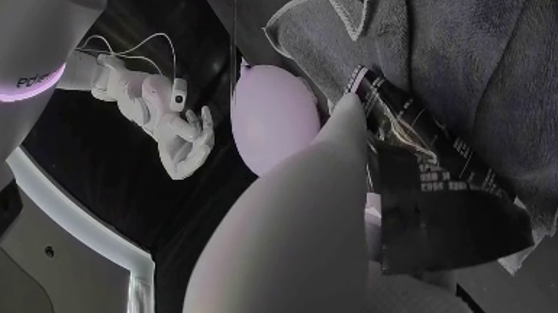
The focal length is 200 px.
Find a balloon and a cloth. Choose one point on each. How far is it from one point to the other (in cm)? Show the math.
Balloon: pixel (274, 110), depth ≈ 29.9 cm
Cloth: pixel (463, 9), depth ≈ 6.8 cm
Gap across the image ≈ 12.7 cm
Depth gap = 29.9 − 6.8 = 23.1 cm
Distance = √(gap across the image² + depth gap²) = √(12.7² + 23.1²) = 26.4 cm
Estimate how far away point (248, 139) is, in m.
0.313
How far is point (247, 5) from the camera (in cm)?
32.2
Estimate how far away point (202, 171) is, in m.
1.332
